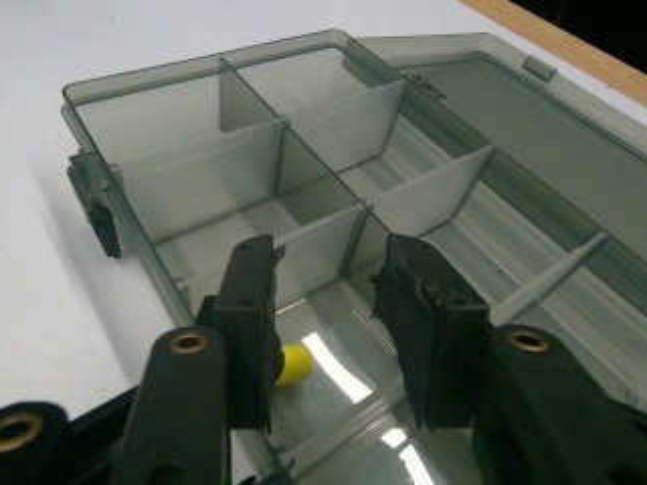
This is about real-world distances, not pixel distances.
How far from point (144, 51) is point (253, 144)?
0.471 feet

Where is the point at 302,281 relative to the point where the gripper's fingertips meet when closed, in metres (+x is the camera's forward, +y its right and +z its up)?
(0.039, -0.008, -0.007)

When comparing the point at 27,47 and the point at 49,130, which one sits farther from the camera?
the point at 27,47

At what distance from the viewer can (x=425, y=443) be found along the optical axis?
137 mm

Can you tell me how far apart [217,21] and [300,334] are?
232 mm

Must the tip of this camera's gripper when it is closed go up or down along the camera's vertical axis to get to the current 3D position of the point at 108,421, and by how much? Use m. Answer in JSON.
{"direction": "down", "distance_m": 0.018}

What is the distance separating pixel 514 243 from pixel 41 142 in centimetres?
21.2

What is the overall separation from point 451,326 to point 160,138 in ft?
0.520

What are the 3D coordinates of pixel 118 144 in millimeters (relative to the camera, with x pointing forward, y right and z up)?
(175, -84, 40)

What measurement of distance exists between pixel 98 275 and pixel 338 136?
11.1 cm

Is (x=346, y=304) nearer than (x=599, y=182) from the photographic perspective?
Yes

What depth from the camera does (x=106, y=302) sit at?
0.149 m

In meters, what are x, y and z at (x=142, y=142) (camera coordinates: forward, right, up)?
(0.183, -0.077, 0.043)

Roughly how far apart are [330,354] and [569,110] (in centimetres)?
22.2

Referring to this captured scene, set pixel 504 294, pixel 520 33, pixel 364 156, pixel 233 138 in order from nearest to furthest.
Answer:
pixel 233 138, pixel 504 294, pixel 364 156, pixel 520 33

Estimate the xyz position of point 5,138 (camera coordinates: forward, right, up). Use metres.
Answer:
(0.190, -0.146, 0.048)

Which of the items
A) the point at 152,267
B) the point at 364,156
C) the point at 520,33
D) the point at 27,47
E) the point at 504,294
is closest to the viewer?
the point at 152,267

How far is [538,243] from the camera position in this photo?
0.175 meters

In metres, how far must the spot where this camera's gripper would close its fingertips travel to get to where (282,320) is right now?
0.050

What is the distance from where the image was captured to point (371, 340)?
0.157 m

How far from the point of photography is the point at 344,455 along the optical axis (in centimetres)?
13.1

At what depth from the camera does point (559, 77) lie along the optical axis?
28.2 centimetres

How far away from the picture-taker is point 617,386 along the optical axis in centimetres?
16.3

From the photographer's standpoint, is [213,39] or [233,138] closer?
[233,138]

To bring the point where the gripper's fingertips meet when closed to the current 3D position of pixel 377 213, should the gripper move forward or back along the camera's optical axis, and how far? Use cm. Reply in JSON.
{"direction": "forward", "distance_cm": 3.5}

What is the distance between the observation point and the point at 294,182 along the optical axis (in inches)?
6.73

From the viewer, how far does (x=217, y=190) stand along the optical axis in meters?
0.166
